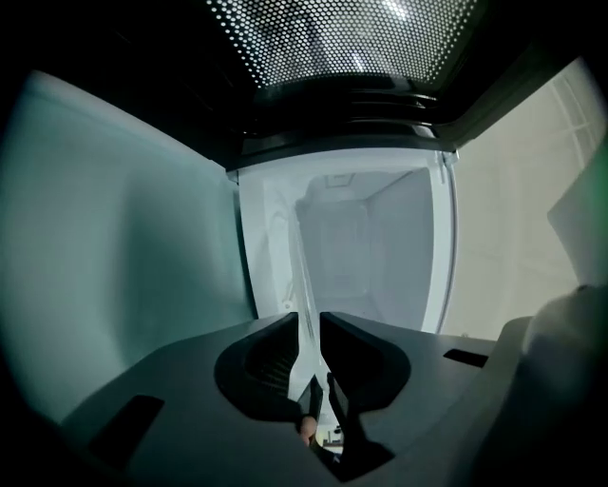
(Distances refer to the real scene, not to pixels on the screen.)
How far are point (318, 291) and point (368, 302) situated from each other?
0.148 meters

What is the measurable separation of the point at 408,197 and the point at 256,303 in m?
0.239

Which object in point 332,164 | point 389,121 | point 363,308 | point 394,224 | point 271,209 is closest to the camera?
point 389,121

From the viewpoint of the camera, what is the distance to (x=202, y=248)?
120 mm

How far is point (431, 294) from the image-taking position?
128 mm

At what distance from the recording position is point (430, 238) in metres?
0.128

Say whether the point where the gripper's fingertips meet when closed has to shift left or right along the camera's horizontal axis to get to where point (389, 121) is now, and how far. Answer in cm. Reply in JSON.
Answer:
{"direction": "right", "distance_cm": 5.1}

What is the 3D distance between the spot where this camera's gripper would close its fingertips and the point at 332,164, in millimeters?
132

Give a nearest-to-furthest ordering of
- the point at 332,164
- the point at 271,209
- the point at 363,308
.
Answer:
the point at 332,164 < the point at 271,209 < the point at 363,308

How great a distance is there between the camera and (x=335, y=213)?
39.0 cm

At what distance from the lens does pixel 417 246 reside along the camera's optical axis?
160mm

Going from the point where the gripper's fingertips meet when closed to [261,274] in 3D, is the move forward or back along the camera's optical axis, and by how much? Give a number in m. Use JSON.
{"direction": "forward", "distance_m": 0.048}

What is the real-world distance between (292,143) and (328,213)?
297 millimetres

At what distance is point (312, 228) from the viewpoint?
1.332 ft

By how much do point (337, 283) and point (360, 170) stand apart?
346 mm

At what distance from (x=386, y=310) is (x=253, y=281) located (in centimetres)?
28.8

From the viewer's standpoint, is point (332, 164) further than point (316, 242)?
No

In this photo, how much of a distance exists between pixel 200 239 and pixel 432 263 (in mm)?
237

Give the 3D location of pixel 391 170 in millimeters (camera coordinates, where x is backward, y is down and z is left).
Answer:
(-136, -79, -93)

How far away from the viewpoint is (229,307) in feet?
0.473

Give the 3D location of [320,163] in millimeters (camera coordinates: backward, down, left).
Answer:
(-130, -77, -13)

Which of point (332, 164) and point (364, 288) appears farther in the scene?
point (364, 288)

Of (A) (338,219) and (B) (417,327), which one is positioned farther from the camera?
(A) (338,219)

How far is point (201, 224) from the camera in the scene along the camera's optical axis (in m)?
0.121

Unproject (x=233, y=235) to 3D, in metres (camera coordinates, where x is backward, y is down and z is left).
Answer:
(-0.165, -0.008, 0.092)

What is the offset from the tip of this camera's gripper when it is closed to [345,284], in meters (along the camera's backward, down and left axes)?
(-0.302, 0.074, -0.104)

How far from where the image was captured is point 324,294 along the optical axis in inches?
16.60
